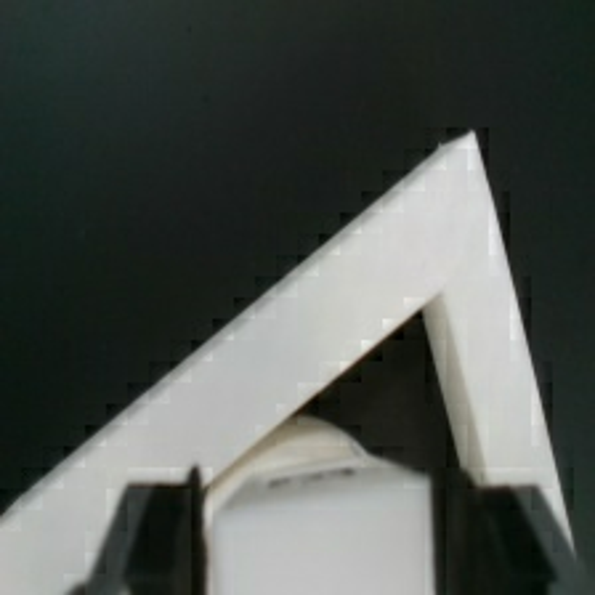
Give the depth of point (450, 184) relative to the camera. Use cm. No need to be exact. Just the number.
13
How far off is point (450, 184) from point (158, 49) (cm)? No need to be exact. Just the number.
10
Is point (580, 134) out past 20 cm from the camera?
no
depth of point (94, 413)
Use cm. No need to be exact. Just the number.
15
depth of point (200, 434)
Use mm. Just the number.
126
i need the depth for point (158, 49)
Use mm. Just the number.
149
